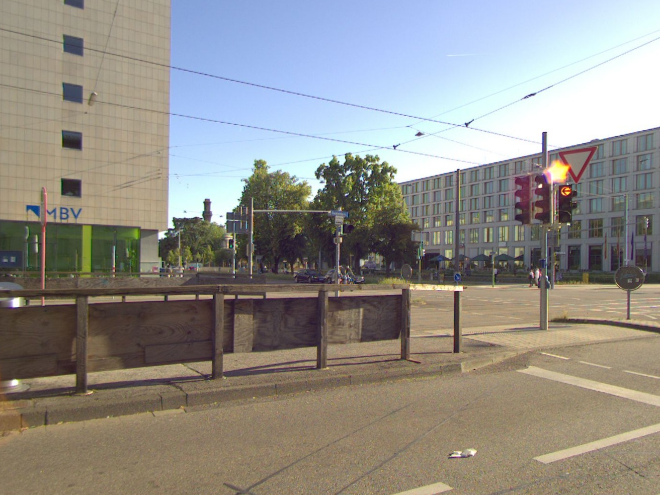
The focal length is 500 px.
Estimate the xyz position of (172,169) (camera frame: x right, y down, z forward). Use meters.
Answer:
(-11.99, -5.65, 37.59)

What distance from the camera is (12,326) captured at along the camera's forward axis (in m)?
4.71

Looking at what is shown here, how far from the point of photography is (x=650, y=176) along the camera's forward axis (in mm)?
78452

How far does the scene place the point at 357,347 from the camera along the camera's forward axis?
7977mm

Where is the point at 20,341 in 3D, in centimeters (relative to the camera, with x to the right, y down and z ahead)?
(-300, 87, 471)

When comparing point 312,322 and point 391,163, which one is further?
point 391,163

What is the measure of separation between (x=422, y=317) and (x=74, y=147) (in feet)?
104

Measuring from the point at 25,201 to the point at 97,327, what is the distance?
100ft

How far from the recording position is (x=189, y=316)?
220 inches

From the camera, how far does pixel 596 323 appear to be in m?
12.0

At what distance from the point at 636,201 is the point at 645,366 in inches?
3378

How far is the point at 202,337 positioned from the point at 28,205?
99.9ft

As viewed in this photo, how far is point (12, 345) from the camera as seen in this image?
4687 millimetres

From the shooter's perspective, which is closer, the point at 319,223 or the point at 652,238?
the point at 319,223

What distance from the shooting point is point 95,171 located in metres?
36.4

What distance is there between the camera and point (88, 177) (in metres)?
36.1

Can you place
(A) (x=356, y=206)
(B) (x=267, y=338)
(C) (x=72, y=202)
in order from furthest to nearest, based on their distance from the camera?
(A) (x=356, y=206)
(C) (x=72, y=202)
(B) (x=267, y=338)

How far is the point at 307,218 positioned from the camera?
233 ft

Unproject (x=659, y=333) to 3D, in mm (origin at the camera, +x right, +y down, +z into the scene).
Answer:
(7075, 1781, 10748)

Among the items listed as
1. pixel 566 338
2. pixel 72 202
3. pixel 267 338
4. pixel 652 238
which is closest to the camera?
pixel 267 338

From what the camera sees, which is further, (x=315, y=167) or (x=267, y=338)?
(x=315, y=167)

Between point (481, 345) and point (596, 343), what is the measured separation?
2632 millimetres

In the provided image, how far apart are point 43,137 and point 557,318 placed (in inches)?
1379
